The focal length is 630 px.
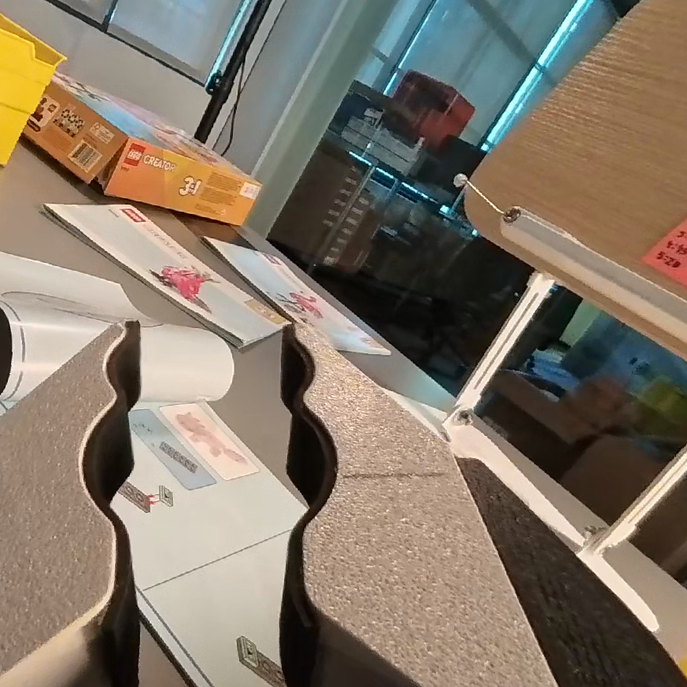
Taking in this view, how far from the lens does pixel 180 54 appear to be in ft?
11.517

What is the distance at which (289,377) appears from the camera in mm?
129

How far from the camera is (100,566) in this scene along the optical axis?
0.071 metres

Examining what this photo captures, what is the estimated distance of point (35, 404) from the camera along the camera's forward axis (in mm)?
97

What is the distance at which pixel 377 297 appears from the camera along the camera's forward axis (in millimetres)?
4548

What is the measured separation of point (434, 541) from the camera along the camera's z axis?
8.3 centimetres

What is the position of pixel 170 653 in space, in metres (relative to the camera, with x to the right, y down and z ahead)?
(-0.055, 0.098, 0.187)

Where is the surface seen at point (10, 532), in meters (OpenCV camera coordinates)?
(-0.043, 0.024, 0.073)

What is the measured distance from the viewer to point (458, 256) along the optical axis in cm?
456.1

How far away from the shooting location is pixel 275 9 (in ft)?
12.142

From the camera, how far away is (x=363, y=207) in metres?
4.286
